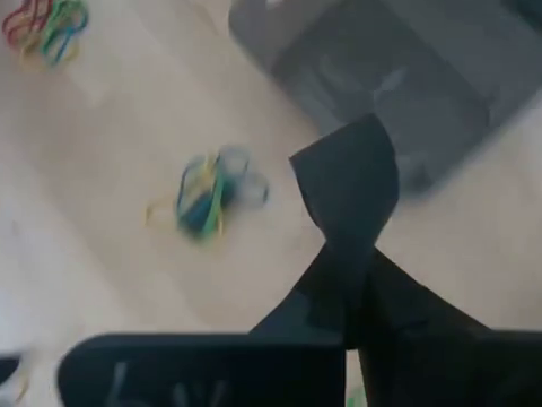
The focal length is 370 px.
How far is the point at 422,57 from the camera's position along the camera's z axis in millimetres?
302

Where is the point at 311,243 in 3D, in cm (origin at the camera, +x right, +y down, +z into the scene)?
(3.5, 3.4, 31.3)

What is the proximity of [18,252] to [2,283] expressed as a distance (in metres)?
0.03

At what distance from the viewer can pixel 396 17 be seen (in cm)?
31.1

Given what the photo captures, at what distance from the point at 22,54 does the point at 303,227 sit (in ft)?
1.16

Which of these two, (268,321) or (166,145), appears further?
(166,145)

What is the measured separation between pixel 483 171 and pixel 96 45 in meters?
0.39

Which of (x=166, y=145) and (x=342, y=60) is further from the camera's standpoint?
(x=166, y=145)

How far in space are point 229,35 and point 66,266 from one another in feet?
0.89

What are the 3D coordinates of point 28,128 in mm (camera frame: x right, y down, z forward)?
(-249, -78, 396)

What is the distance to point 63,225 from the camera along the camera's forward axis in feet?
1.22

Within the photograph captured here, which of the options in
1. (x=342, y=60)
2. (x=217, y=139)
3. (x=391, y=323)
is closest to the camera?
(x=391, y=323)

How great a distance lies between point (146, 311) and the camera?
34.2 centimetres

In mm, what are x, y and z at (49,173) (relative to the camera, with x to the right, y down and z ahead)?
(-221, -30, 384)

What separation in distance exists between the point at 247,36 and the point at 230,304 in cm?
24.7

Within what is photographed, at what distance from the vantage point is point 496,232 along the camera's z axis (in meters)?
0.28

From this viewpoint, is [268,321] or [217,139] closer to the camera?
[268,321]

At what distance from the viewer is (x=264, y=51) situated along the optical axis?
34.1cm

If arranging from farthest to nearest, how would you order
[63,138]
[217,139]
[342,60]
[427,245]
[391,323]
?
[63,138]
[217,139]
[342,60]
[427,245]
[391,323]

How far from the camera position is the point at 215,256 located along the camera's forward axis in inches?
13.08

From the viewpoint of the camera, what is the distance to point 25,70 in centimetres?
40.5

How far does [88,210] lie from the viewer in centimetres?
36.8

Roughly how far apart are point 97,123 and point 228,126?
0.14 metres
